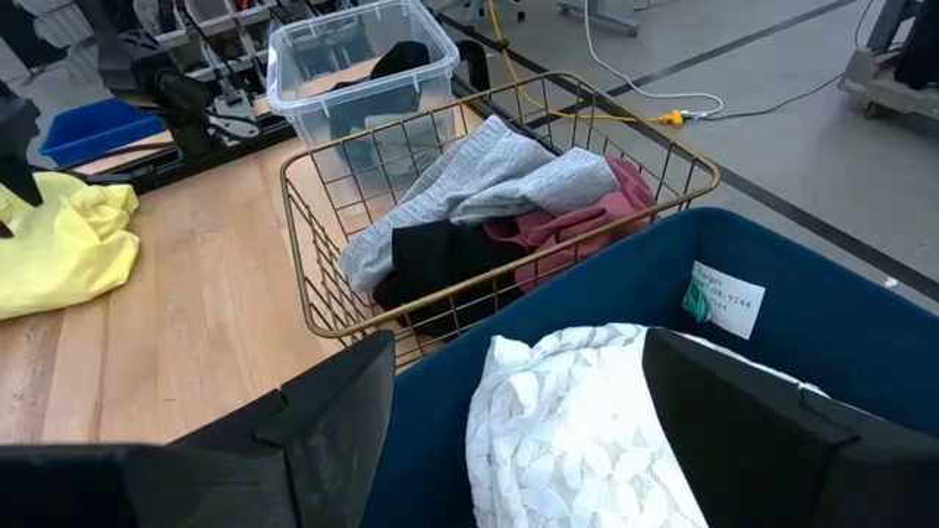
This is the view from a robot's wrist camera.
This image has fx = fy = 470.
Where's the white cloth at (589, 426) relative to the claw, left or right?
=> right
how far is the hand from the blue bin at (822, 294) at the finger tips
Answer in metres. A rough figure will do.
=> 0.21
What's the remaining forward stroke to the white cloth at (589, 426)? Answer in metres. A rough figure will do.
=> 0.08
